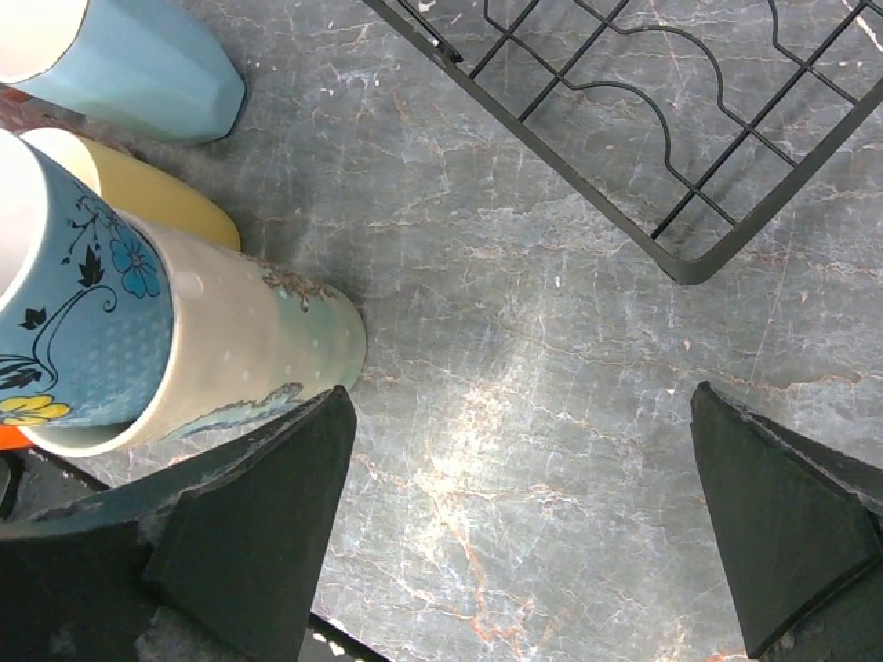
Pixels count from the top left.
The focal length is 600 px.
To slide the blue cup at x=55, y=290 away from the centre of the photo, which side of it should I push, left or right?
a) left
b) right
b) right
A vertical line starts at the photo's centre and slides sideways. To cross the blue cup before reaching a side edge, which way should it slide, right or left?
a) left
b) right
a) left
